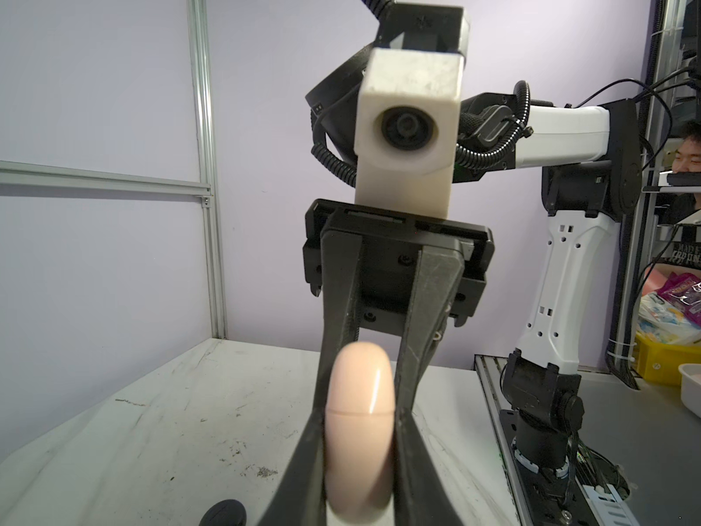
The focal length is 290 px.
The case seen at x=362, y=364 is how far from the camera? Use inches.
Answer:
3.6 in
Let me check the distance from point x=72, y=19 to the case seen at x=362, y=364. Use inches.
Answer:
30.2 in
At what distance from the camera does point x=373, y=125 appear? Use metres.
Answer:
0.106 m
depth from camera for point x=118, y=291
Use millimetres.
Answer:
627 mm
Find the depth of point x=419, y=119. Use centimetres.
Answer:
10.0 cm
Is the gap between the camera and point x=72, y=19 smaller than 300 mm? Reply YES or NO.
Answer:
NO
